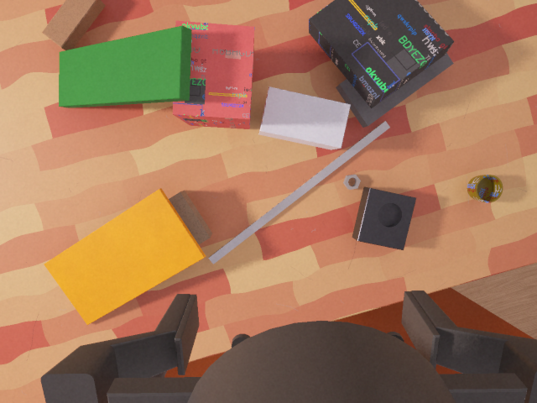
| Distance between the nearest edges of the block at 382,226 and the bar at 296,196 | 3.7 cm |
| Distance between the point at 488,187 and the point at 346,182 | 16.9 cm |
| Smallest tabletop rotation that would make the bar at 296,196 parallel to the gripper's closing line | 37 deg |
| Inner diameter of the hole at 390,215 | 2.7 cm |
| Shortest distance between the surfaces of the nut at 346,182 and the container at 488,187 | 12.8 cm |
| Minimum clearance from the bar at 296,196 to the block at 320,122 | 1.1 cm |
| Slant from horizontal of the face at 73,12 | 0 deg |
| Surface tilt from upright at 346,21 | 74 deg |
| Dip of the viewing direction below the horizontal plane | 84 deg |
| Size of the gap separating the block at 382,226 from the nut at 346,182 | 0.8 cm |
